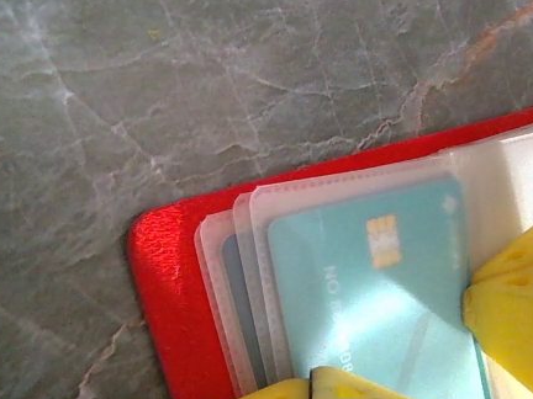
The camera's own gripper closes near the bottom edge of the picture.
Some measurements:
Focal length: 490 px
**With respect to the gripper, is the teal credit card at (379, 288) located on the left or on the right?
Options: right | left**
right

**How far must you still advance to be level with the teal credit card at (379, 288)?**
0.018 meters

